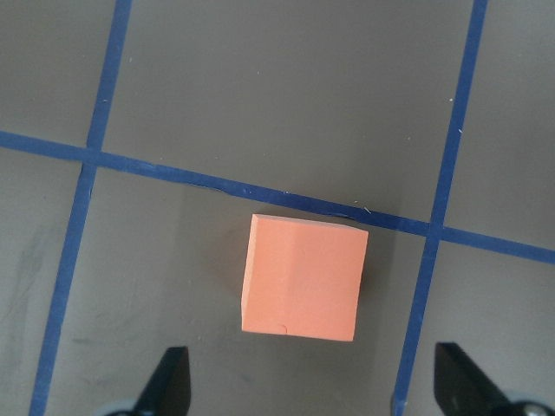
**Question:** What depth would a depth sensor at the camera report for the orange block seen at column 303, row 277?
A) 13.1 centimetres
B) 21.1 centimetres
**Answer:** B)

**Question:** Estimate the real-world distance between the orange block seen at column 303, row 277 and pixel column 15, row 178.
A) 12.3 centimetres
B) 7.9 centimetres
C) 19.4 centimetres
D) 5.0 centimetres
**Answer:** C)

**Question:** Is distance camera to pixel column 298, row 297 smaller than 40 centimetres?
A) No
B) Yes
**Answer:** B)

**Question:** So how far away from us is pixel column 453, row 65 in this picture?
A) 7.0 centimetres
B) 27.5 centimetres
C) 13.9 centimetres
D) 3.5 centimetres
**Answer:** B)

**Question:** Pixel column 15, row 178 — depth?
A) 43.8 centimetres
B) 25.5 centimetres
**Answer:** B)

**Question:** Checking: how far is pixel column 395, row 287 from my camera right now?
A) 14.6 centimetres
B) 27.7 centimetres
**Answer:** B)

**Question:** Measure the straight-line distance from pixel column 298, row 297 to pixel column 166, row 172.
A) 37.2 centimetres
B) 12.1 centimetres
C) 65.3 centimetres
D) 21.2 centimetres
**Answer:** B)

